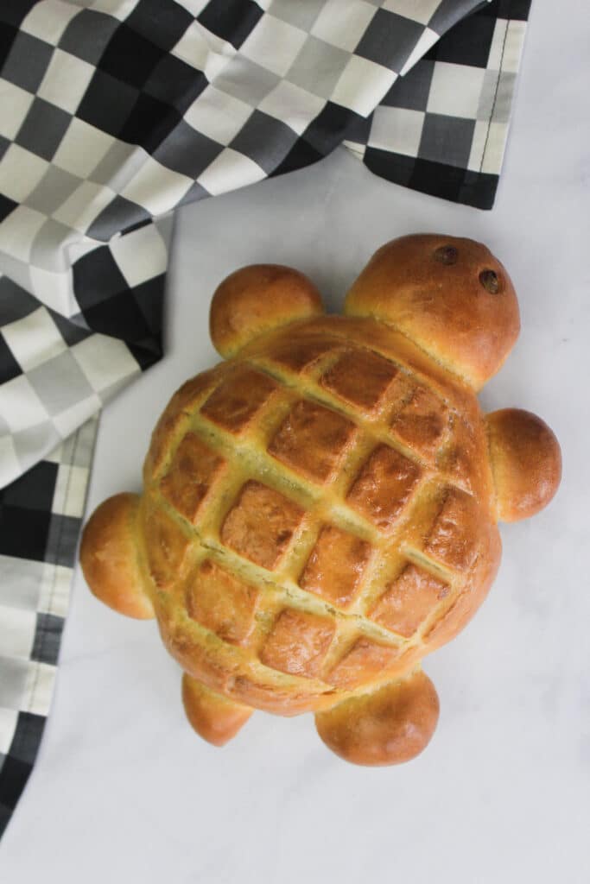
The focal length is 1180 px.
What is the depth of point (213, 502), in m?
0.580
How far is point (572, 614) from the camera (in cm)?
67.3
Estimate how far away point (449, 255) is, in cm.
61.0
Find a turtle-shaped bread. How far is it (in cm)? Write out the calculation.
Location: (328, 497)
Endpoints: (215, 741), (452, 238)
Size in the image = √((452 − 215)² + (741 − 238)²) = 556 px
Physical size ≈ 27.5 cm
Distance = focal length × physical size / size in the image = 1180 × 27.5 / 556 = 58.4 cm
